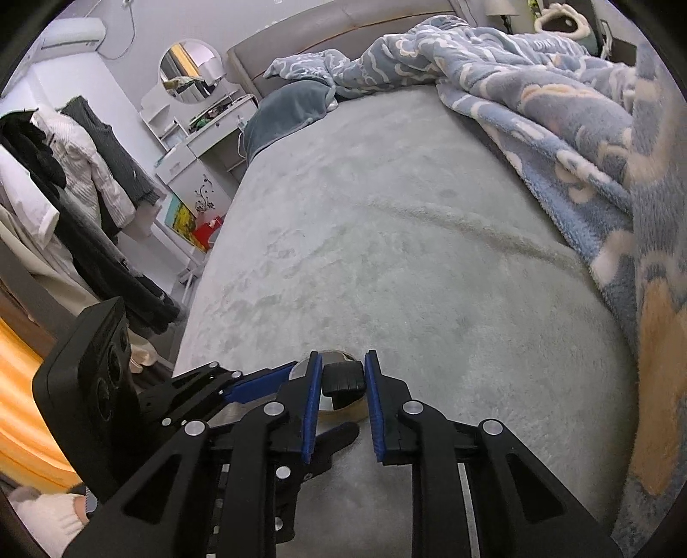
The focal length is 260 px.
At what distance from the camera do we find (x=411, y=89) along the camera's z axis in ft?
1.974

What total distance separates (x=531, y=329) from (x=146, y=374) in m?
1.168

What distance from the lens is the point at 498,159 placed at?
0.242 metres

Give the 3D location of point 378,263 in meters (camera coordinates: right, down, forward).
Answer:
(0.030, -0.022, 0.222)

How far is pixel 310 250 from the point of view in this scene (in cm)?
27.7

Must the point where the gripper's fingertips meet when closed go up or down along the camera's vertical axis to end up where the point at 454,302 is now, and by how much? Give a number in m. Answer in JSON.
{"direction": "up", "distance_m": 0.027}

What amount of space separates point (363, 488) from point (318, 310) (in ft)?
0.465

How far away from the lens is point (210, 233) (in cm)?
151.6

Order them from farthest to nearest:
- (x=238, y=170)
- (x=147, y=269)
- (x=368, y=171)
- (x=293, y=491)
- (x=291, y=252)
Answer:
(x=238, y=170) > (x=147, y=269) > (x=368, y=171) > (x=291, y=252) > (x=293, y=491)

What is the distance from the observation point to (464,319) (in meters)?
0.157

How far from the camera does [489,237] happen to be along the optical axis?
18.4 cm

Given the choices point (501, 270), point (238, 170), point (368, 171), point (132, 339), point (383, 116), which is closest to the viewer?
point (501, 270)

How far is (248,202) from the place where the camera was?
478 millimetres

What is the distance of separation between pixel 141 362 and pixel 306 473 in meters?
0.773

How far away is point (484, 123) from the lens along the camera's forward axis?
254 mm

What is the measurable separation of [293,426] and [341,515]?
0.097m

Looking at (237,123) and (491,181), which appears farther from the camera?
(237,123)

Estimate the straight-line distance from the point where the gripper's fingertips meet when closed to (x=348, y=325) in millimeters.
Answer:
67

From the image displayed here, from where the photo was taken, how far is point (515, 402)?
0.111 metres

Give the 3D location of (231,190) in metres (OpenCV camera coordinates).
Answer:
(-0.758, -0.669, 1.600)

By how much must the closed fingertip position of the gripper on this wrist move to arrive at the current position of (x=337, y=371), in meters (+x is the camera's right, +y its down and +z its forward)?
(-0.003, -0.001, -0.019)

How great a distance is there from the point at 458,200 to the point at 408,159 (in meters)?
0.132

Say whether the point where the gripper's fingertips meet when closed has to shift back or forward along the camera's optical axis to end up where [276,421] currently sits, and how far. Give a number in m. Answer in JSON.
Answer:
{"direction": "back", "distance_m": 0.059}

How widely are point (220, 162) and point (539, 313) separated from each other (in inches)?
76.15

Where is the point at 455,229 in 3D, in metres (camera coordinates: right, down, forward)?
(0.095, -0.050, 0.205)

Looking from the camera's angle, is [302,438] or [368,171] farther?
[368,171]

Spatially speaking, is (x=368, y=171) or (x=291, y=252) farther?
(x=368, y=171)
